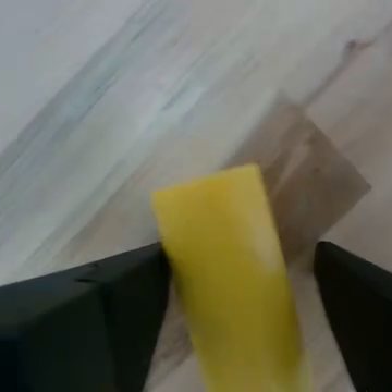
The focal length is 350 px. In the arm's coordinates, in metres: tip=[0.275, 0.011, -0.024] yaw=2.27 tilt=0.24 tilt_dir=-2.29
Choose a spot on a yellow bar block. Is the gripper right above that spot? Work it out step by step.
Yellow bar block: pixel (231, 271)
Where the gripper would land: (244, 260)
Error right in the picture ≈ -0.004 m
Error up in the picture ≈ 0.006 m, ignoring height (the point only appears below the landing spot because of the viewpoint)
Picture right, in the arm's axes = (cos(yaw), sin(yaw)) = (cos(2.27), sin(2.27)) = (-0.644, 0.765)
Picture up, in the arm's axes = (-sin(yaw), cos(yaw)) = (-0.765, -0.644)
Move = error right × picture right + error up × picture up = -0.004 × (-0.644, 0.765) + 0.006 × (-0.765, -0.644) = (-0.002, -0.007) m
Goal = tip + move = (0.275, 0.011) + (-0.002, -0.007) = (0.273, 0.004) m
Distance to move = √((-0.002)² + (-0.007)²) = 0.007 m
Lined up (within 0.02 m)? 0.007 < 0.02, so yes
